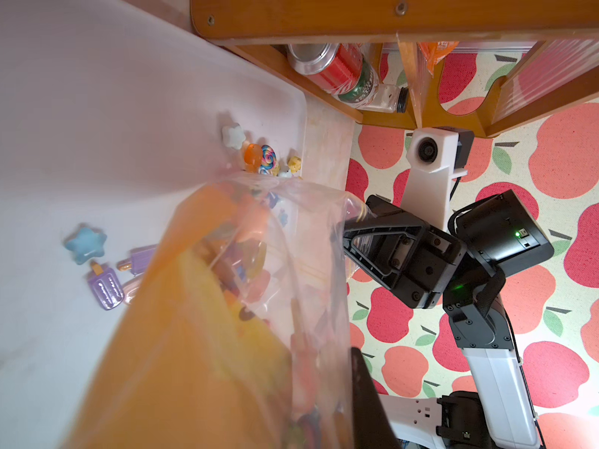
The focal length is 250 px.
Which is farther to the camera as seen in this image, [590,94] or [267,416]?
[590,94]

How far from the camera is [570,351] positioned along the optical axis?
594mm

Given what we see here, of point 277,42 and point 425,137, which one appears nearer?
point 277,42

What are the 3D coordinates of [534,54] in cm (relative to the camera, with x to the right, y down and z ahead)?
(31.6, -21.3, 31.8)

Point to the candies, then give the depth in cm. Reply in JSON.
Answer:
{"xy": [266, 156], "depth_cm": 29.0}

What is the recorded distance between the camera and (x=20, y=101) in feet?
0.405

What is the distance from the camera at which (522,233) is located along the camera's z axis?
21.4cm

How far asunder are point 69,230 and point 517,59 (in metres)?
0.803

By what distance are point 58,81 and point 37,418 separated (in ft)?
0.609

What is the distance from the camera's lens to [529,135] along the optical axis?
546mm

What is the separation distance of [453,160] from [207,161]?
0.694 feet

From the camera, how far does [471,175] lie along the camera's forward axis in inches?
24.13

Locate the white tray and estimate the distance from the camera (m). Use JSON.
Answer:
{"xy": [72, 96], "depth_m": 0.139}

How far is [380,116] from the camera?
0.568 m

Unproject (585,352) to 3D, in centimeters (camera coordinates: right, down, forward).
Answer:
(69.2, 28.9, 58.0)

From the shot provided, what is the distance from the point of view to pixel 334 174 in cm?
57.8

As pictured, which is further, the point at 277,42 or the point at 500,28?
the point at 277,42

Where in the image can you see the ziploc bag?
(196, 330)

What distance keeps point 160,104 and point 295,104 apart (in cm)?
20.1

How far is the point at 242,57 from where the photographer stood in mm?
227
